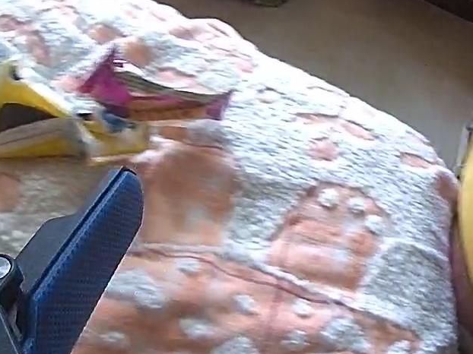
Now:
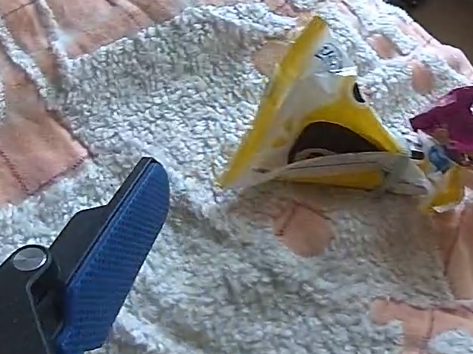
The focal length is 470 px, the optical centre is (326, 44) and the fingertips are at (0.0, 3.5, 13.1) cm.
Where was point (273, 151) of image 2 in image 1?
out of view
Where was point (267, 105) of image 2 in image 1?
out of view
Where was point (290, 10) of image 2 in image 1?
[13, 24]
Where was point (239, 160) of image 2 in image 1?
out of view
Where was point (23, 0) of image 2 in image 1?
out of view
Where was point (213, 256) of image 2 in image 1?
out of view
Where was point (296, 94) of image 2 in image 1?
out of view
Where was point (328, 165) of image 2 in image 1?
[14, 139]
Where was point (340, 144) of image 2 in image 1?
[22, 119]
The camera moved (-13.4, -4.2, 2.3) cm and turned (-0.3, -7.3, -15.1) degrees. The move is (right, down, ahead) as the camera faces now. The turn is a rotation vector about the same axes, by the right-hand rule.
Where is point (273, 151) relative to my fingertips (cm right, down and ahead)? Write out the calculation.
In image 1: out of view, so can't triangulate
Depth ≈ 17.4 cm
Right of the camera = (x - centre x) * depth / focal length = (273 - 326) * 17.4 / 470 = -2.0 cm
Down from the camera = (y - centre y) * depth / focal length = (151 - 44) * 17.4 / 470 = 4.0 cm
From the fingertips = (right, down, depth) - fingertips = (-2.0, 4.0, 17.4) - (0.0, 3.5, 13.1) = (-2.0, 0.5, 4.3) cm
Between the fingers? no
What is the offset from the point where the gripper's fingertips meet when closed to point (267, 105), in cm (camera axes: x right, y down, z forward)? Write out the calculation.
In image 1: out of view, so can't triangulate
Depth ≈ 17.3 cm
Right of the camera = (x - centre x) * depth / focal length = (267 - 326) * 17.3 / 470 = -2.2 cm
Down from the camera = (y - centre y) * depth / focal length = (105 - 44) * 17.3 / 470 = 2.2 cm
From the fingertips = (right, down, depth) - fingertips = (-2.2, 2.2, 17.3) - (0.0, 3.5, 13.1) = (-2.2, -1.3, 4.2) cm
Between the fingers? no
